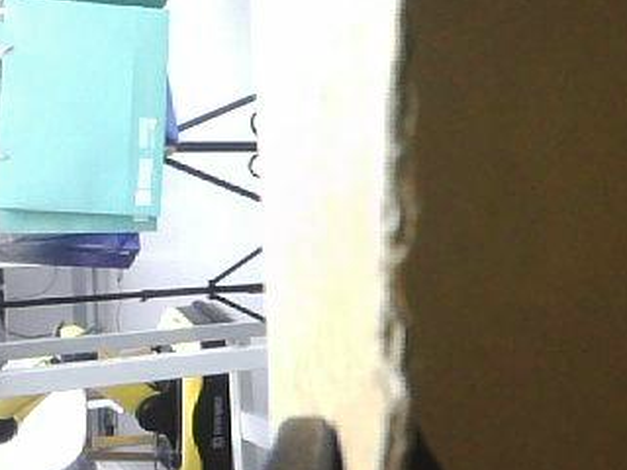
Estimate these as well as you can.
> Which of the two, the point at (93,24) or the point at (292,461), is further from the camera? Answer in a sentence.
Of the two, the point at (93,24) and the point at (292,461), the farther is the point at (93,24).
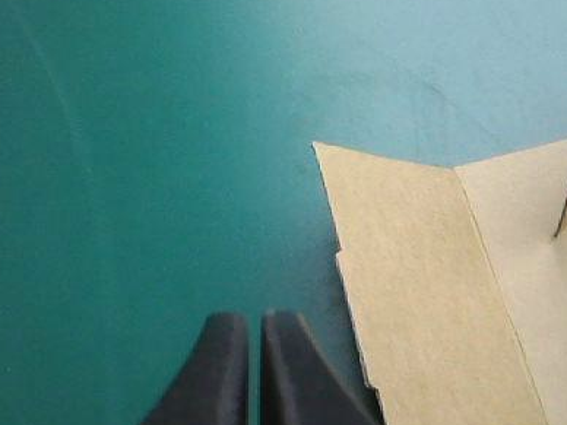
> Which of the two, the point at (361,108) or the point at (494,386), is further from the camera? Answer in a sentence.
Of the two, the point at (361,108) and the point at (494,386), the farther is the point at (361,108).
